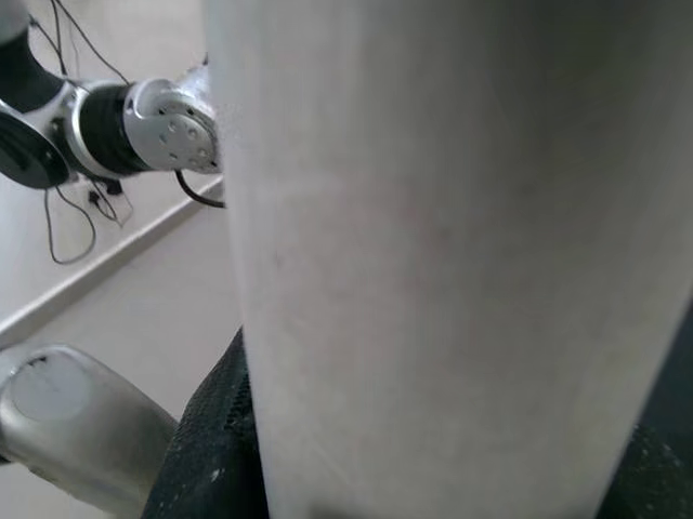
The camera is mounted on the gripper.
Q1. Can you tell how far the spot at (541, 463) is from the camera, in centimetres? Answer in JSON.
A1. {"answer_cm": 5.7}

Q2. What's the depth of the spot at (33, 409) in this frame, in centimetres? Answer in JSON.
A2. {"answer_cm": 32.1}

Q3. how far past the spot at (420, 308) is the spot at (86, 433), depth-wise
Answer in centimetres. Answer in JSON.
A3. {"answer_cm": 29.9}

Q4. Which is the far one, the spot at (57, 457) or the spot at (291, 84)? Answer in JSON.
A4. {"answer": "spot at (57, 457)"}

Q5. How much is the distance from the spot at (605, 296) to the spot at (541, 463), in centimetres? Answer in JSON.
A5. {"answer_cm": 2.5}

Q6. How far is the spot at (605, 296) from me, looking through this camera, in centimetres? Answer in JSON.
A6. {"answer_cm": 4.8}

